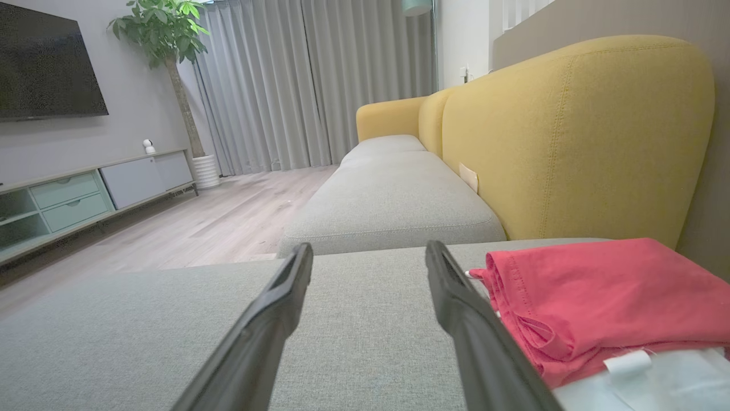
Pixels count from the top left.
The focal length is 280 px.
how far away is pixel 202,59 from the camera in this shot 347.6 cm
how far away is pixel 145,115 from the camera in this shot 274.4 cm
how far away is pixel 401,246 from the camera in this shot 64.4 cm
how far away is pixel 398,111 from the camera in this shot 269.9 cm
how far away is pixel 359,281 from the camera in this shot 37.4 cm
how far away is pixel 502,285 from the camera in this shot 26.1 cm
